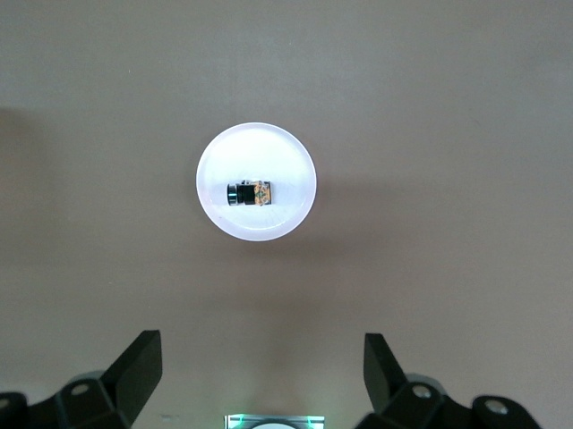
Pixel (397,43) appears at a camera distance of 0.499 m.
The camera depth at pixel (148,349) is 0.135 m.
Pixel (373,299) lies at roughly 0.605 m from the camera.
Looking through the camera, pixel (58,14) is about 0.490 m away.
Checking pixel (94,196) against pixel (95,389), the farther from the camera turns out to be pixel (94,196).
The distance between the camera and pixel (161,88) comes out to 0.516 m.
